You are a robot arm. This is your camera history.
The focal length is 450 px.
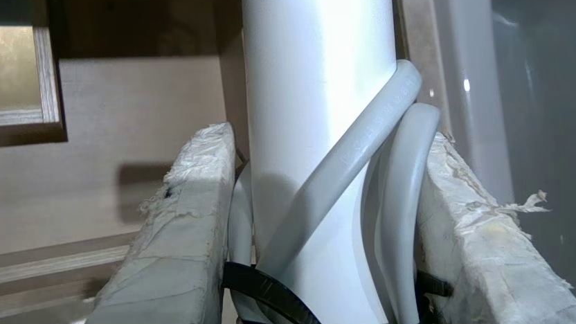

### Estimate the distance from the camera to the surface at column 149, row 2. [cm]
69.4 centimeters

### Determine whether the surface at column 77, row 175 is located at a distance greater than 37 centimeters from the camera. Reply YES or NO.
YES

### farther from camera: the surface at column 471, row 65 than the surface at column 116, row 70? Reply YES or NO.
NO

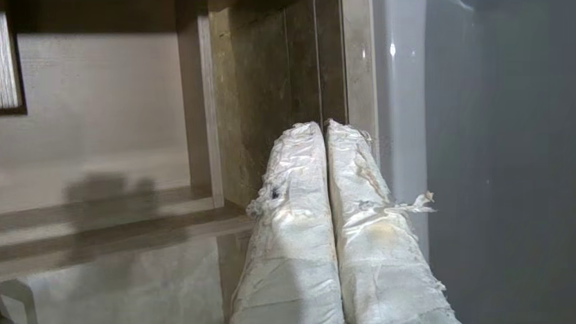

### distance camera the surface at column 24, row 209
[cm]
68.2 centimeters

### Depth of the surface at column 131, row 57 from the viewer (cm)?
72.9 centimeters

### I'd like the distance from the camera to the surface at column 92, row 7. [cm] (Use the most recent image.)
69.3 centimeters

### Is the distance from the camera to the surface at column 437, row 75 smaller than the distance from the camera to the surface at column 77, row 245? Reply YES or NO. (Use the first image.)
YES

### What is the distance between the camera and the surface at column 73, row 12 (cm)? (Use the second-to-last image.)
65.0 centimeters

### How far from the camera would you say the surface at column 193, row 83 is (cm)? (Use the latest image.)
72.0 centimeters

